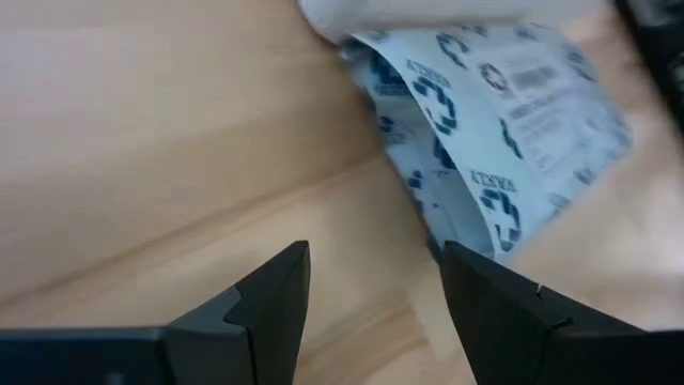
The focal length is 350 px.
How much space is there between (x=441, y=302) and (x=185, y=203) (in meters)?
0.128

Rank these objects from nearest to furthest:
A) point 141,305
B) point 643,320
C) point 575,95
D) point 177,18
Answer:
point 141,305 < point 177,18 < point 575,95 < point 643,320

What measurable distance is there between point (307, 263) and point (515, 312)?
0.172ft

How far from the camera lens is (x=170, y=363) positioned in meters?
0.036

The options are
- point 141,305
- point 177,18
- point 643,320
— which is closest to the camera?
point 141,305

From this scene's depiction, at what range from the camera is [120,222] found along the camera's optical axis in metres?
0.111

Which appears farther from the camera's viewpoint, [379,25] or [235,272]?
[379,25]

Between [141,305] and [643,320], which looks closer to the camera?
[141,305]

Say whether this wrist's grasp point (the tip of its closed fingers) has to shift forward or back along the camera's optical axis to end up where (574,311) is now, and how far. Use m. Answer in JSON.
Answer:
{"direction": "back", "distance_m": 0.046}

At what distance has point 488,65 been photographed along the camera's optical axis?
18.1cm

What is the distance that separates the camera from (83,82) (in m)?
0.116

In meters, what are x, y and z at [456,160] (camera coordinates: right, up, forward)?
(0.046, 0.014, 0.141)

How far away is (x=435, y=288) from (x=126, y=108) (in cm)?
15.4

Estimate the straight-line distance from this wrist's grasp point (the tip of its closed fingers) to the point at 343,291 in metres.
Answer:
0.044

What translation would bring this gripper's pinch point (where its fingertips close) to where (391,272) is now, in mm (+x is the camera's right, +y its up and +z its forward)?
(12, -16, 53)

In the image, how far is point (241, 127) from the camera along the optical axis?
14.2cm

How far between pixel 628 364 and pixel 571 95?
22.1 centimetres

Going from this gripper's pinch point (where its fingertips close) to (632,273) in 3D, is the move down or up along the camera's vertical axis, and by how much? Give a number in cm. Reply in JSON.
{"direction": "down", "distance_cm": 4.6}

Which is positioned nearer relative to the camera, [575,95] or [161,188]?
[161,188]

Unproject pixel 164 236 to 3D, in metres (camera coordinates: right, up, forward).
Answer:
(-0.061, -0.014, 0.116)

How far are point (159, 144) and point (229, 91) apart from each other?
0.037 m

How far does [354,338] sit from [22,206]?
0.121 m

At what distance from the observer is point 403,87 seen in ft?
0.534

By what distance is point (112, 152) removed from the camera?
115 mm

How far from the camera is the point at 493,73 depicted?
18.1cm

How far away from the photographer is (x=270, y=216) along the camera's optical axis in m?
0.139

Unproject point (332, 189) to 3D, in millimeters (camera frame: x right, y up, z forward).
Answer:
(-5, 3, 158)
